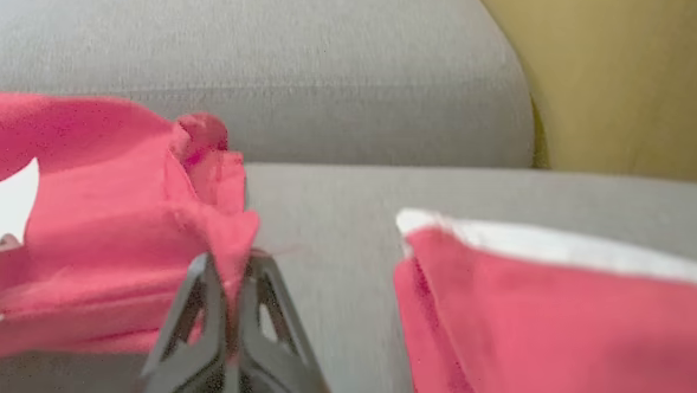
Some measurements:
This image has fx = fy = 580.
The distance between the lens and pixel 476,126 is 48.3 centimetres.
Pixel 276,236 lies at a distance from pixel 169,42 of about 28.2 centimetres.
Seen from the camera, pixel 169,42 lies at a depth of 46.5 centimetres.
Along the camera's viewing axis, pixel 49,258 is 14.6 centimetres out.
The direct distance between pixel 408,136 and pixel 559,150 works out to 12.3 centimetres.
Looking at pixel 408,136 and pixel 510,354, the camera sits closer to pixel 510,354.
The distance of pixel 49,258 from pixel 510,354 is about 12.4 centimetres.
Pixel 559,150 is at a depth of 50.3 centimetres.
